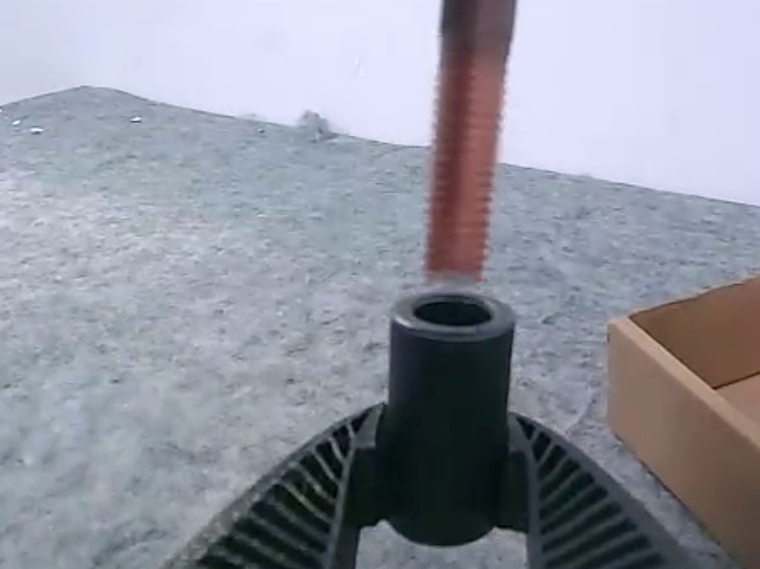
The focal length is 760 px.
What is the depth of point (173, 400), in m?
0.274
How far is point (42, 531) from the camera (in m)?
0.222
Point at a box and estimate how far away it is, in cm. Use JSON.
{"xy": [728, 440], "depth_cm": 19.4}
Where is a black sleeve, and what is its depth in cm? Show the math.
Pixel: (447, 412)
Endpoints: (440, 546), (447, 291)
Apparent span = sqrt((447 - 440)^2 + (546 - 291)^2) = 255 px
Physical span ≈ 4.1 cm
Depth = focal length * physical span / apparent span = 760 * 4.1 / 255 = 12.2 cm
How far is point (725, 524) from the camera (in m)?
0.205
